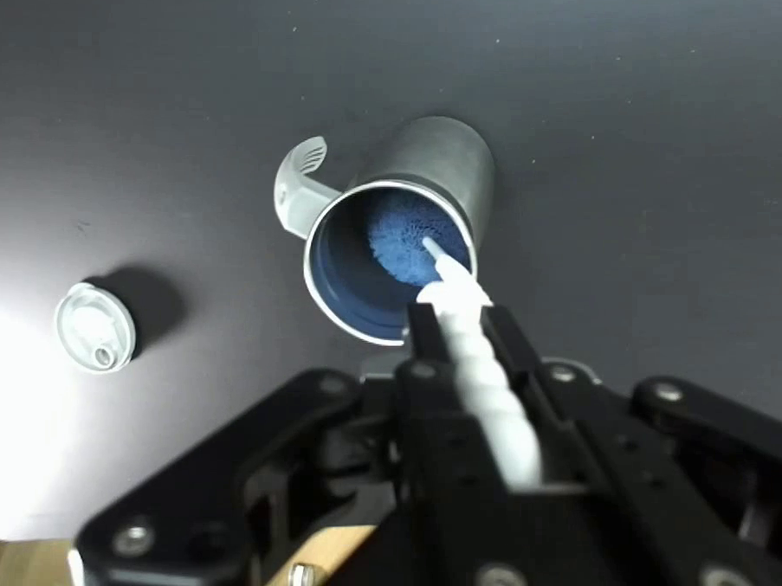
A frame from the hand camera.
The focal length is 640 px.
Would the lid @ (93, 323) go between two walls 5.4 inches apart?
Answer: Yes.
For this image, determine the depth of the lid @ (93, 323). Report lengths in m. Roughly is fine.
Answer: 0.63
